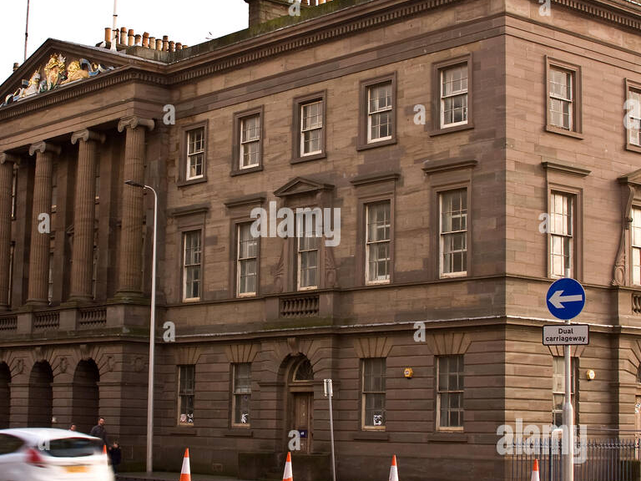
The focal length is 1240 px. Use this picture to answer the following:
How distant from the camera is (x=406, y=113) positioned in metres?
36.9

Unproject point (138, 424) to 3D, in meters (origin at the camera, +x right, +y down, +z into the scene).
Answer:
(-6.46, 6.55, 43.86)

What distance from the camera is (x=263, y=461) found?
37.8 m

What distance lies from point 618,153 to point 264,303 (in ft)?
40.0

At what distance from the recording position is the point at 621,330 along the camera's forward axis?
3533cm

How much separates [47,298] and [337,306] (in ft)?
52.4

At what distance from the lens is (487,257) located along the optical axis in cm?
3391

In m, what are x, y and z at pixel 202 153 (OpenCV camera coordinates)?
(-4.19, -3.10, 43.99)

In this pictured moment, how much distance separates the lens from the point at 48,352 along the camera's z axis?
47135mm

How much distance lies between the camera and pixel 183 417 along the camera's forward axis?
142ft

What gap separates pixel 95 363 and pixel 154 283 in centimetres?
488

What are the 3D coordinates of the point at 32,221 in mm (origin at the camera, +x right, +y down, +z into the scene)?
(-11743, -768, 50420)

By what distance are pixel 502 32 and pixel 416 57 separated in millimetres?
3248

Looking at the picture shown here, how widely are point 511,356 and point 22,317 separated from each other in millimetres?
23264

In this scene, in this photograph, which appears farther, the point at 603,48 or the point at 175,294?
the point at 175,294

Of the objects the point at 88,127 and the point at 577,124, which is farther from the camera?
the point at 88,127

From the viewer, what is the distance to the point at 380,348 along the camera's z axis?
36554 millimetres

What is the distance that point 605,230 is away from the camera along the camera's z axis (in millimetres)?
36123

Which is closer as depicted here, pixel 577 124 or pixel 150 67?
pixel 577 124

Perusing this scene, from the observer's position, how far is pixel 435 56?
36.2 meters

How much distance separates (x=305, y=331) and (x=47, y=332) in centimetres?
1364
